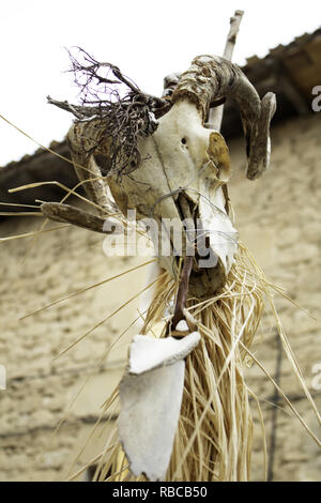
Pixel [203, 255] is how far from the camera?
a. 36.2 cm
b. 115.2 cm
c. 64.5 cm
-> b
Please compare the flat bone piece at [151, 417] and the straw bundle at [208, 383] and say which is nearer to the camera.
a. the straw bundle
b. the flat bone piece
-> b
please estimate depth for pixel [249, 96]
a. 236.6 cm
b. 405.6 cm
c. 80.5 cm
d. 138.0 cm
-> d
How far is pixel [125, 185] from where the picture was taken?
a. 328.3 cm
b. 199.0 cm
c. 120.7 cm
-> c
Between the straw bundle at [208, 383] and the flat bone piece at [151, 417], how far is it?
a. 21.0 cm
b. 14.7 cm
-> a
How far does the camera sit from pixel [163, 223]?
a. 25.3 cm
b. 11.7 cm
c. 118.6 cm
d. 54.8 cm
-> c
